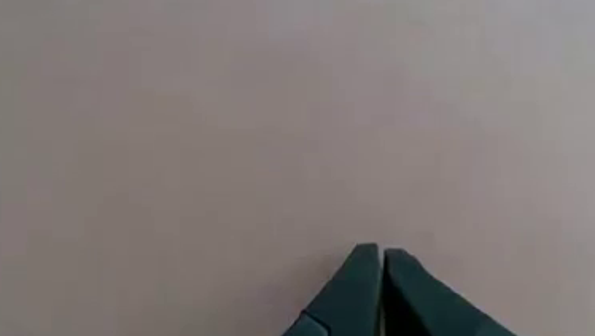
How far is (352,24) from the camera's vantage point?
13.6cm

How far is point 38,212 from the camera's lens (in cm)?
12.2

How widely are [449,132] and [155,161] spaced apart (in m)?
0.072

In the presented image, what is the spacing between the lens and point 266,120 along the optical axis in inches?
5.02

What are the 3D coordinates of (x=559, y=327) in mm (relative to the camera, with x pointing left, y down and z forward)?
(-59, 36, 110)

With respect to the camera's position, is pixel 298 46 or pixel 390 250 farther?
pixel 298 46

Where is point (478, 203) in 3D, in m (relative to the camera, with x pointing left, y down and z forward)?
(-0.043, 0.008, 0.120)

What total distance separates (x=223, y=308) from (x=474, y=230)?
6.0 centimetres

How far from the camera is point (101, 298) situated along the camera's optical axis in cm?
11.6

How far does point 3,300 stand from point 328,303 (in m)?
0.080

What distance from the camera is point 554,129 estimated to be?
12.6 centimetres

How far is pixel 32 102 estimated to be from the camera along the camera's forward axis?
130 mm

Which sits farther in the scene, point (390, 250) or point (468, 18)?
point (468, 18)

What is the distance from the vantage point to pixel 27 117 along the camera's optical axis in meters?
0.129

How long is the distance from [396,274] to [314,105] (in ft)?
0.177

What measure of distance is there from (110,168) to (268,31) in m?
0.052

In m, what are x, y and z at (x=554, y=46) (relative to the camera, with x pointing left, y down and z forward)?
(-0.069, -0.032, 0.134)

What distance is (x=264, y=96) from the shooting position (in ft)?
0.425

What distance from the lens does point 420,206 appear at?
12.0cm

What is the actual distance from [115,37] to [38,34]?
0.74 inches
